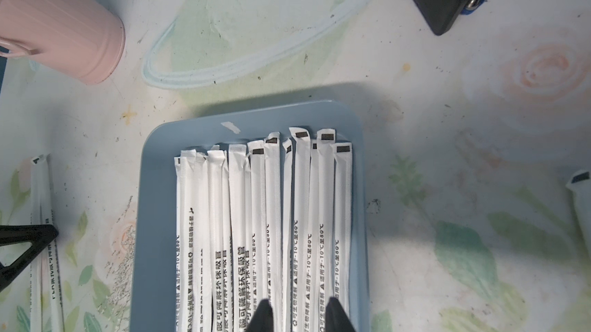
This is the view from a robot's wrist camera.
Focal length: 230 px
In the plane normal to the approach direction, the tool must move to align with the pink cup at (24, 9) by 24.4 centimetres to the left and 11.9 centimetres up.
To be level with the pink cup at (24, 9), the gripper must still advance 18.6 centimetres.
